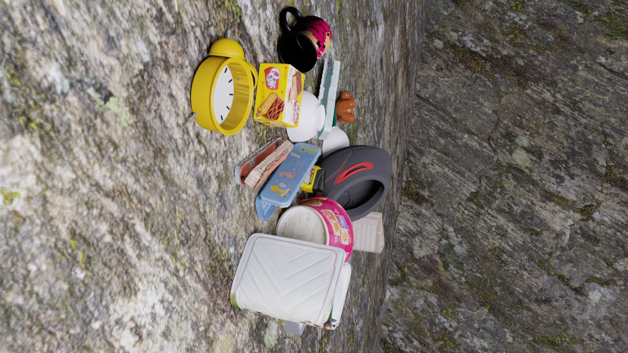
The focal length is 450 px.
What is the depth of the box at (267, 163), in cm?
85.0
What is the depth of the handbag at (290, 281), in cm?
83.4
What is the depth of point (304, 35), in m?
0.853
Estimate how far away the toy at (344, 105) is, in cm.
131.0
